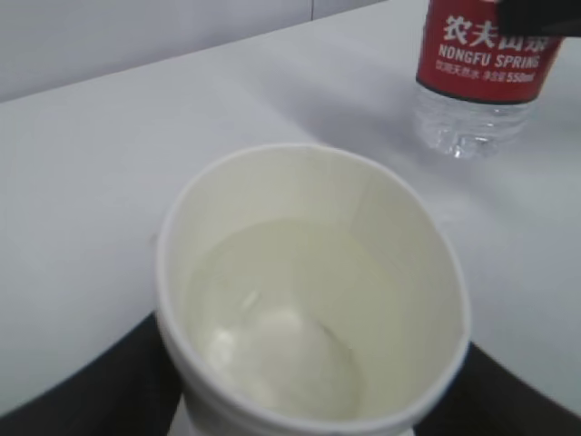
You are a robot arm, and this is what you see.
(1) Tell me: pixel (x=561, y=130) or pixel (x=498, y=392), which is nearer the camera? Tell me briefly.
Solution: That's pixel (x=498, y=392).
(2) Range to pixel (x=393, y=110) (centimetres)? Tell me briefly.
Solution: Depth: 36.4 centimetres.
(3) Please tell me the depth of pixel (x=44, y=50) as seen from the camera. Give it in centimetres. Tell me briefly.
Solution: Depth: 34.6 centimetres.
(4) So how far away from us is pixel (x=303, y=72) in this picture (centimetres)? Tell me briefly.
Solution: 39.1 centimetres, roughly.
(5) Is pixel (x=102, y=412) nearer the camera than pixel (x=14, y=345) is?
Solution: yes
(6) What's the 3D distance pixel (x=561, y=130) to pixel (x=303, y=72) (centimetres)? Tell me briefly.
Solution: It's about 22.4 centimetres.
